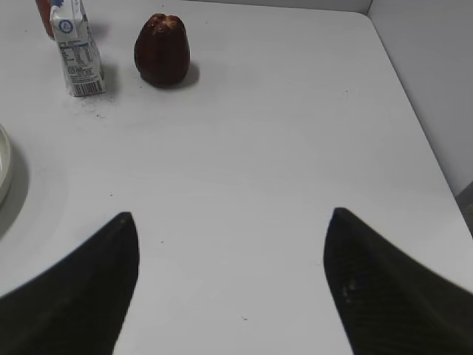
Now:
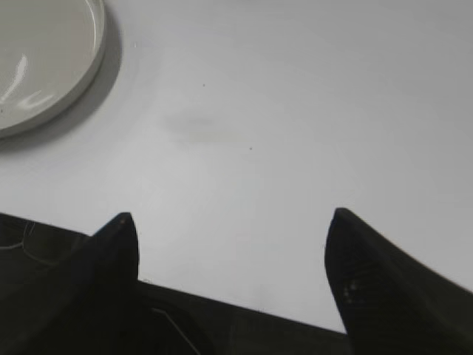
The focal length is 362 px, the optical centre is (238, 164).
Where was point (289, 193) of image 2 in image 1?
[203, 279]
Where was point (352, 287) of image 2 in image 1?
on the gripper
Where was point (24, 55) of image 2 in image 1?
out of view
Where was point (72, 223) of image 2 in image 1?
out of view
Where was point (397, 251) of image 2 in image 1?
on the gripper
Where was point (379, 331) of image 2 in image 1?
on the gripper
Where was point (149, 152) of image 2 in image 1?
hidden
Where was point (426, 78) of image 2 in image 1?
[297, 164]
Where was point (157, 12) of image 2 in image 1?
[62, 144]
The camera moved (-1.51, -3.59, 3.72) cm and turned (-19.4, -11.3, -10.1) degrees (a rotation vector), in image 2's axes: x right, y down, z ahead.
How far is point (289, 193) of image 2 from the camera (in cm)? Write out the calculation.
Same point in image 1: (203, 279)
Lens distortion: small
Corrected for the turn = (203, 279) rotated by (19.4, 11.3, 10.1) degrees = (267, 152)
Shift in y = 152 - 193 = -41 px
Pixels from centre = 152 - 164 = -12 px
Depth = (focal length × move down - pixels from centre × move ahead) / shift = (362 × (-3.59) - (-12) × 3.72) / (-41) = (-1299.58 - (-44.64)) / (-41) = -1254.94 / (-41) = 30.6 cm
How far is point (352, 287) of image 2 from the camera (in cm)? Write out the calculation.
Same point in image 1: it moves with the camera, so can't triangulate
Estimated depth ≈ 10.0 cm
